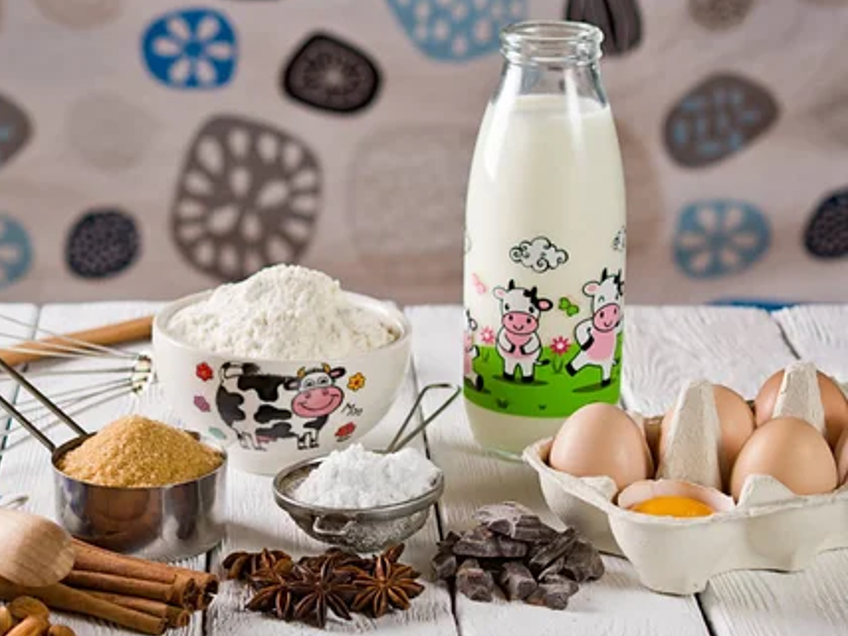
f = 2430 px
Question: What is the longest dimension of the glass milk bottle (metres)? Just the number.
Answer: 0.22

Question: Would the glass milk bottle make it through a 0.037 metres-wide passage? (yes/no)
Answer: No

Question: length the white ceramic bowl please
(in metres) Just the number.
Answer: 0.12

